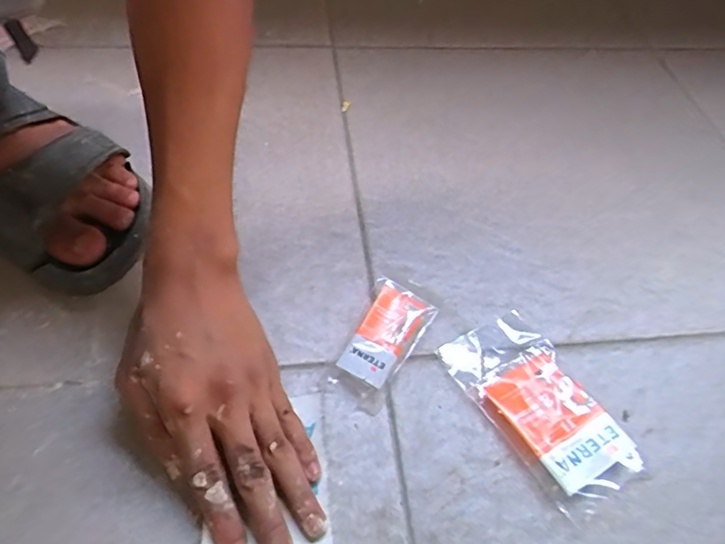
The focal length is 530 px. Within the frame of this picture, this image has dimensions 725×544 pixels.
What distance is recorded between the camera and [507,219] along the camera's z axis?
45.9 cm

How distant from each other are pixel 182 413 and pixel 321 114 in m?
0.347

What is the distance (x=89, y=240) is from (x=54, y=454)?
0.481ft

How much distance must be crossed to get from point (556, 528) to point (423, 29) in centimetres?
56.5

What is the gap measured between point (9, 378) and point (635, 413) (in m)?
0.418

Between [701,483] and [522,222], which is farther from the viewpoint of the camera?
[522,222]

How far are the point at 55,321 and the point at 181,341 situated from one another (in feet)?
0.431

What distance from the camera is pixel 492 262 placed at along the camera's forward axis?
435mm

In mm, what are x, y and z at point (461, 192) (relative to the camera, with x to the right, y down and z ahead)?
(90, -72, 479)

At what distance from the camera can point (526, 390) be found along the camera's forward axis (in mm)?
357

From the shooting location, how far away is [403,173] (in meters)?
0.491

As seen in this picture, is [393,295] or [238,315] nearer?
[238,315]

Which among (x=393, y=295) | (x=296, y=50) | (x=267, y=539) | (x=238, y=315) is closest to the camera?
(x=267, y=539)

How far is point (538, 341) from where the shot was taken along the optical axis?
1.263 ft

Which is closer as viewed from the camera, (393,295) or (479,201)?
(393,295)

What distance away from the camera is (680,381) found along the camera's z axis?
38.1cm

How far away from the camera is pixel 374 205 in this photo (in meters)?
0.466

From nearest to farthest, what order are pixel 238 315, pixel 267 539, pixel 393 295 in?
pixel 267 539
pixel 238 315
pixel 393 295

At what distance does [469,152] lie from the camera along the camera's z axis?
51.9 centimetres

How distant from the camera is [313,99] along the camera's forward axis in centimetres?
54.8

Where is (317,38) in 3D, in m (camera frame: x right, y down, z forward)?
(-0.052, -0.269, 0.614)

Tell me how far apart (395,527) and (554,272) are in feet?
0.769

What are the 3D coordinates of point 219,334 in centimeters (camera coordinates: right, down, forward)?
(-8.5, 3.7, 31.7)
